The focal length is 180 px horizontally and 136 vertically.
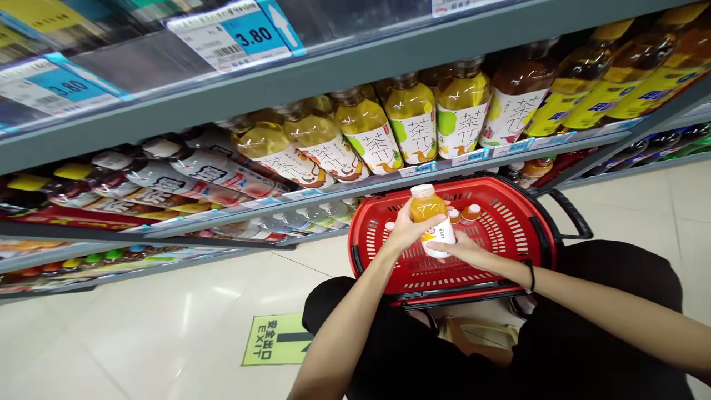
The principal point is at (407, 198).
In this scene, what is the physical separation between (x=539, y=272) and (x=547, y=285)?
23mm

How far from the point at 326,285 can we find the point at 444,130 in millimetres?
464

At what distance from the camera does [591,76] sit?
245 mm

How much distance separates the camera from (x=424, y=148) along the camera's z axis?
33.2cm

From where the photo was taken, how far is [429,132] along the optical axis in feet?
0.979

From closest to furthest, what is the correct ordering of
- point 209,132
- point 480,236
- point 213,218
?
point 209,132 → point 213,218 → point 480,236

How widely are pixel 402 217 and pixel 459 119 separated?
22.6cm

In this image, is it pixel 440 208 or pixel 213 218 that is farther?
pixel 213 218

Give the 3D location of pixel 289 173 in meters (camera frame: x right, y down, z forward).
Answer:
(-0.210, -0.058, 0.314)

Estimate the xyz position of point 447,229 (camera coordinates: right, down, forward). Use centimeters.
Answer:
(7.2, 7.5, 31.6)

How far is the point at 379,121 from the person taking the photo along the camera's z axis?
0.260 m

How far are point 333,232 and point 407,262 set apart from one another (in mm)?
351

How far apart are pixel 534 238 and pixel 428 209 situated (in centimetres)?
31.5

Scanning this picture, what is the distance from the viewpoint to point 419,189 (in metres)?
0.307

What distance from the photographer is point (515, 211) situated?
48.5 centimetres

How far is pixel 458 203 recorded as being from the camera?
1.999ft

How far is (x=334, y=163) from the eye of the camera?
0.303 metres

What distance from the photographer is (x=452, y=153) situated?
0.350 metres

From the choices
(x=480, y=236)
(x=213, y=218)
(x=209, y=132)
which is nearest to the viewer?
(x=209, y=132)

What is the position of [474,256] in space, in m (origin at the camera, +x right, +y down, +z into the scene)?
(0.115, 0.132, 0.301)

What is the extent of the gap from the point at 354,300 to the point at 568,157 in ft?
2.295
